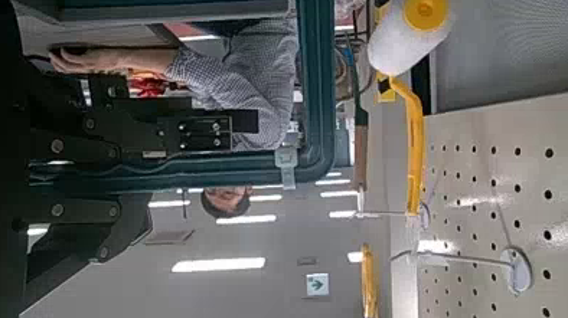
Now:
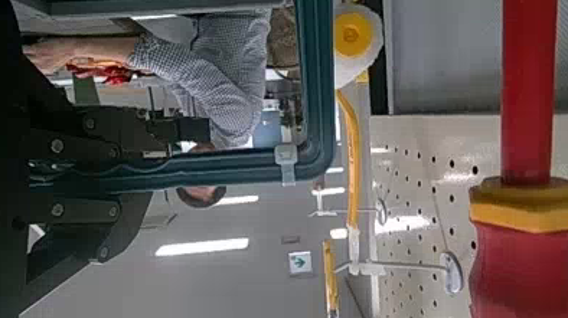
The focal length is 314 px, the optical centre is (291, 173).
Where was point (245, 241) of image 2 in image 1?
[262, 260]
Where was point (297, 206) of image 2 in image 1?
[316, 228]
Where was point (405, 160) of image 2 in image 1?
[456, 157]
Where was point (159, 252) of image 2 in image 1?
[175, 268]
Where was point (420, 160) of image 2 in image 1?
[475, 154]
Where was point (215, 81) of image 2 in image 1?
[246, 94]
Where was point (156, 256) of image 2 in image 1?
[172, 272]
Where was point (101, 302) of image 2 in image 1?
[116, 316]
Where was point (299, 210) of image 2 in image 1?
[317, 232]
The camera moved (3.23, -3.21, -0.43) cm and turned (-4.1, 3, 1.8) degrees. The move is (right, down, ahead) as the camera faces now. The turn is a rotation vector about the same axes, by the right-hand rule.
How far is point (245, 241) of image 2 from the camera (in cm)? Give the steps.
In image 1: (262, 260)
Lens distortion: small
Corrected for the turn = (262, 260) rotated by (4.1, -3, -1.8) degrees = (248, 238)
Parallax in x = 248 - 245 = 3 px, too small to triangulate
Depth by eye ≈ 373.3 cm
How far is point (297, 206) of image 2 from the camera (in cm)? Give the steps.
In image 1: (316, 228)
Lens distortion: small
Corrected for the turn = (316, 228) rotated by (4.1, -3, -1.8) degrees = (301, 204)
Parallax in x = 301 - 297 = 4 px, too small to triangulate
Depth by eye ≈ 417.3 cm
